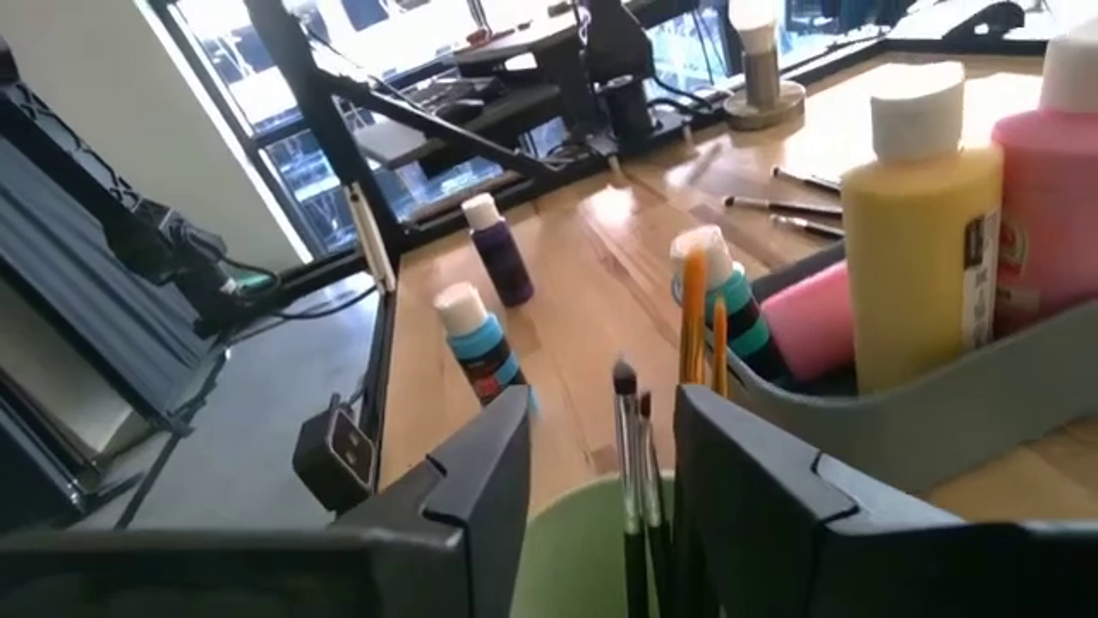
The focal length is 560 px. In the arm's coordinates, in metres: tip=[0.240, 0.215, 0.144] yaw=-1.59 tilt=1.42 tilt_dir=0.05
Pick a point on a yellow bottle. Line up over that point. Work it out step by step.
Yellow bottle: pixel (929, 224)
Going straight down, the gripper lands: below the picture
Error right in the picture ≈ 0.105 m
Error up in the picture ≈ 0.090 m
Picture right, in the arm's axes = (cos(yaw), sin(yaw)) = (cos(-1.59), sin(-1.59)) = (-0.019, -1.000)
Picture up, in the arm's axes = (-sin(yaw), cos(yaw)) = (1.000, -0.019)
Move = error right · picture right + error up · picture up = 0.105 · (-0.019, -1.000) + 0.090 · (1.000, -0.019) = (0.088, -0.107) m
Goal = tip + move = (0.240, 0.215) + (0.088, -0.107) = (0.328, 0.108) m
Distance to move = √(0.088² + (-0.107)²) = 0.139 m
Lined up to begin with (within 0.02 m)? 0.139 ≥ 0.02, so no
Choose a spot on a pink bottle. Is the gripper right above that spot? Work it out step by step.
Pink bottle: pixel (1049, 172)
Going straight down, the gripper lands: below the picture
Error right in the picture ≈ 0.144 m
Error up in the picture ≈ 0.093 m
Picture right, in the arm's axes = (cos(yaw), sin(yaw)) = (cos(-1.59), sin(-1.59)) = (-0.019, -1.000)
Picture up, in the arm's axes = (-sin(yaw), cos(yaw)) = (1.000, -0.019)
Move = error right · picture right + error up · picture up = 0.144 · (-0.019, -1.000) + 0.093 · (1.000, -0.019) = (0.090, -0.146) m
Goal = tip + move = (0.240, 0.215) + (0.090, -0.146) = (0.330, 0.069) m
Distance to move = √(0.090² + (-0.146)²) = 0.172 m
Lined up (within 0.02 m)? 0.172 ≥ 0.02, so no
